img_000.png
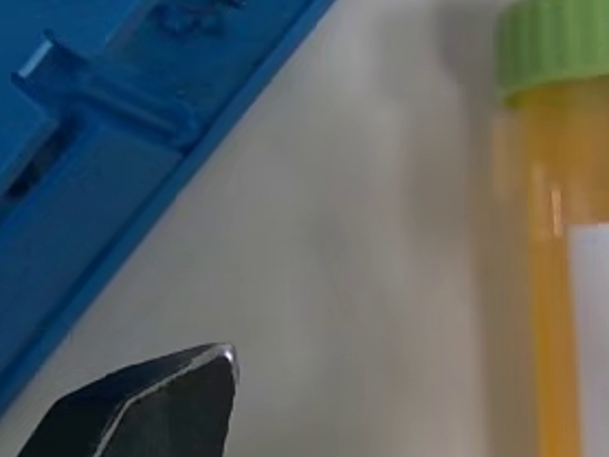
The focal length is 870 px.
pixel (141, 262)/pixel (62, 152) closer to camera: Pixel (62, 152)
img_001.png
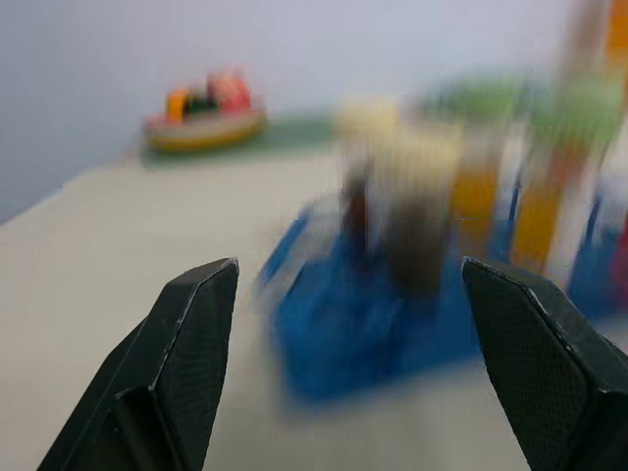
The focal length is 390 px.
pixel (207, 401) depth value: 7.5 cm
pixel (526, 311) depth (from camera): 7.2 cm
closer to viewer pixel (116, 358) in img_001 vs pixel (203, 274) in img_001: Pixel (116, 358) in img_001
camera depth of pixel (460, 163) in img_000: 14.0 cm
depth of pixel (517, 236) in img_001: 20.0 cm
